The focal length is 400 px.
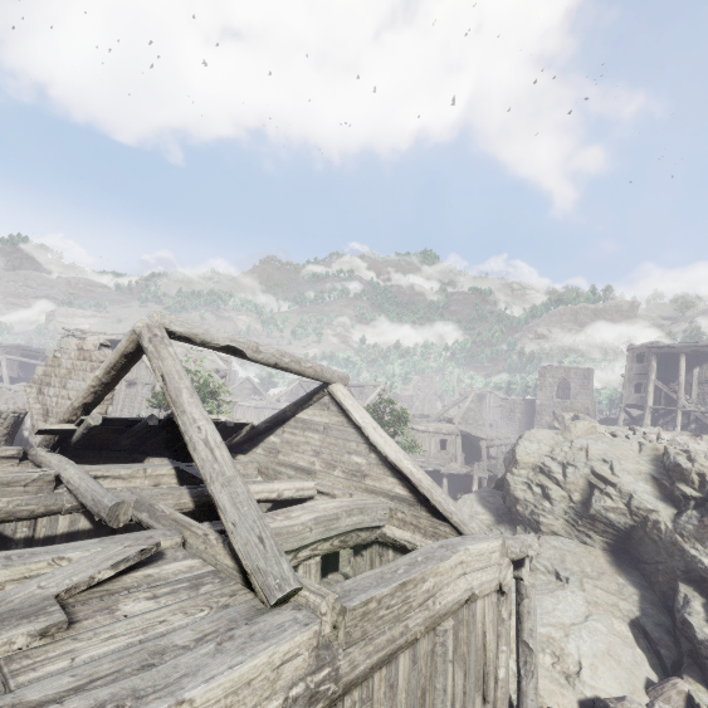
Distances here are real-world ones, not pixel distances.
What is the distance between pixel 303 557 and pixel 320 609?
3065 millimetres

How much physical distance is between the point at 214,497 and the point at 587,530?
48.0ft

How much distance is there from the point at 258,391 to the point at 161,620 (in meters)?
53.3

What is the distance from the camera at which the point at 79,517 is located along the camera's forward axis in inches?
387

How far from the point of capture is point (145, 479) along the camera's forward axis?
8.56 metres

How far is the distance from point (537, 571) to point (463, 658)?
32.4ft

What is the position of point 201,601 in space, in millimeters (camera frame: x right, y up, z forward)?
(-1507, -2461, 3822)

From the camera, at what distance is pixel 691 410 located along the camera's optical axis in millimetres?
33771

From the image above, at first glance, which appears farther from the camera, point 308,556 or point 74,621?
point 308,556

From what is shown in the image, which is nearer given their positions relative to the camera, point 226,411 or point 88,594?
point 88,594

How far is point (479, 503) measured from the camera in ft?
61.7

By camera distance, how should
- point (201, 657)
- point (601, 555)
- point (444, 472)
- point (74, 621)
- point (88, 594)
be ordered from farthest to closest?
point (444, 472) > point (601, 555) > point (88, 594) > point (74, 621) > point (201, 657)

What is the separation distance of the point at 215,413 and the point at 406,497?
15.0 metres

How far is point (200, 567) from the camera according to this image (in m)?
4.54

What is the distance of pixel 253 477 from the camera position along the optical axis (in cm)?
1080

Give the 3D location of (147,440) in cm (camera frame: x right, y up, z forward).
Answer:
(-529, -226, 1001)

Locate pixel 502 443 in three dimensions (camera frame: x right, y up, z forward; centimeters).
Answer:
(1300, -803, 3566)

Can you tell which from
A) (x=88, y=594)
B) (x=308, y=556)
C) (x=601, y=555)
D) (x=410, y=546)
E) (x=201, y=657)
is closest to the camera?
(x=201, y=657)

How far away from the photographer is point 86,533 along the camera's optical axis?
995 centimetres

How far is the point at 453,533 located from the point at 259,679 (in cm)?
521

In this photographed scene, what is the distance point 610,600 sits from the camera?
40.2 feet

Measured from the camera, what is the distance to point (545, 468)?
1616 cm
